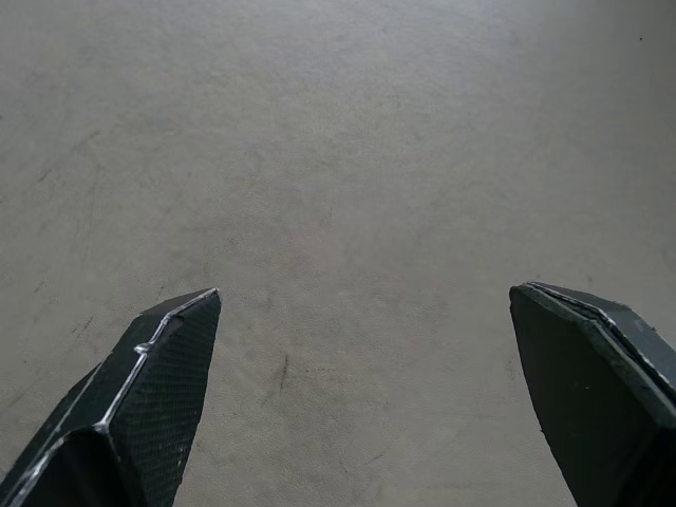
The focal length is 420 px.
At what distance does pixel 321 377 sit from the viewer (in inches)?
5.20

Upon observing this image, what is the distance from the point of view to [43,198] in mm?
152

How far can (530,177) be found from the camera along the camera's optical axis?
17.5cm

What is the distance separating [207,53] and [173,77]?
0.069 ft

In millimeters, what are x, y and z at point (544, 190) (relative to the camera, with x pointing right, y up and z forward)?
(89, 26, 173)

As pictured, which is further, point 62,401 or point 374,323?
point 374,323

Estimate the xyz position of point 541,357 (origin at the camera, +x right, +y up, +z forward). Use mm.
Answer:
(43, -22, 85)

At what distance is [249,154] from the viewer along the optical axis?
16.8cm

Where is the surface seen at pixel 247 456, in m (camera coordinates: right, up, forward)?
(-0.025, -0.059, 0.120)

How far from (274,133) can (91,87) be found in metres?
0.08

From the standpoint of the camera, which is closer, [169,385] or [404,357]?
[169,385]

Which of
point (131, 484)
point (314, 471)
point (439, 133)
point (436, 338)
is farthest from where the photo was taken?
point (439, 133)

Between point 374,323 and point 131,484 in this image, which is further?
point 374,323

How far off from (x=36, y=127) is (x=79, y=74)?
0.106 ft

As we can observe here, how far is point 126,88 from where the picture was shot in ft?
0.59

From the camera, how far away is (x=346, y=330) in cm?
14.0

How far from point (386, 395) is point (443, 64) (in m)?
0.16

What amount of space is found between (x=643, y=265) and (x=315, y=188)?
132 millimetres

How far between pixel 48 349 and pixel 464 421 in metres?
0.13

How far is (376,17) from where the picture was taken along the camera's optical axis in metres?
0.21

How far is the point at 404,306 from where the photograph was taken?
0.475 feet

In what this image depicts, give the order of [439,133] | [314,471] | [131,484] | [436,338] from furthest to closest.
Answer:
[439,133] > [436,338] > [314,471] > [131,484]

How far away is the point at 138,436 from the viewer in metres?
0.06
